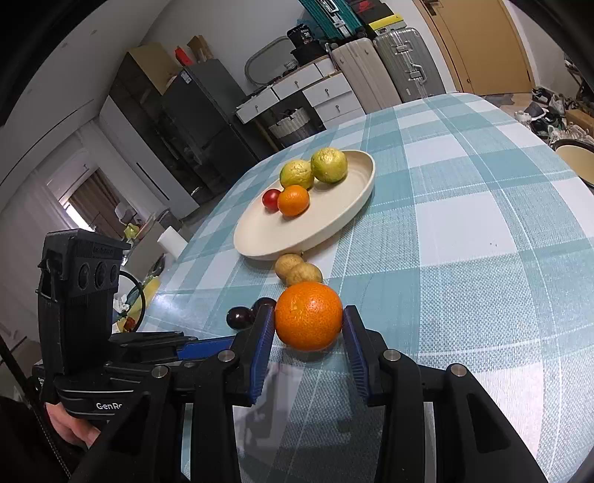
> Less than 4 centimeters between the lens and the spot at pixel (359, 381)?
no
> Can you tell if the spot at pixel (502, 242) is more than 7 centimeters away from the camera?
yes
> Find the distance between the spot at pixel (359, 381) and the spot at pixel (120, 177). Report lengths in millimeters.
3704 millimeters
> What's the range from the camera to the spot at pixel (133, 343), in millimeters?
136 millimeters
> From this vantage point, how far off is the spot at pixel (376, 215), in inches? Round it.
8 inches
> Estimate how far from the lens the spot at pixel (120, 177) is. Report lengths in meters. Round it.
2.29 meters
